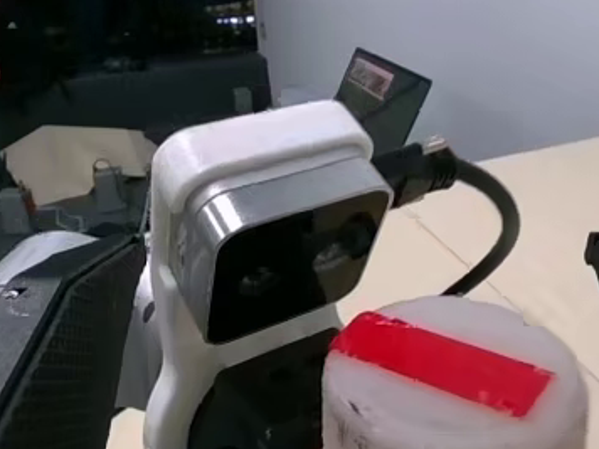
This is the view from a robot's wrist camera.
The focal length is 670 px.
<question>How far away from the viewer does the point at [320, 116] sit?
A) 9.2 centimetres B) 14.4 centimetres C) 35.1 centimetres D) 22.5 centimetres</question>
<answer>B</answer>
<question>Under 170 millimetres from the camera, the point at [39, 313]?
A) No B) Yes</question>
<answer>B</answer>
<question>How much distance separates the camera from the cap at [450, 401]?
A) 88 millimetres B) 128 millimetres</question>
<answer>A</answer>
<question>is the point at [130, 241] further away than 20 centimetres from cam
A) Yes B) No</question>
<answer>B</answer>
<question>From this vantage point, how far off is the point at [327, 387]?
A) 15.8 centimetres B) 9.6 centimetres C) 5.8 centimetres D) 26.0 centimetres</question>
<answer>B</answer>
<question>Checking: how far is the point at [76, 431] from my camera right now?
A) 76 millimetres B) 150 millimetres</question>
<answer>A</answer>
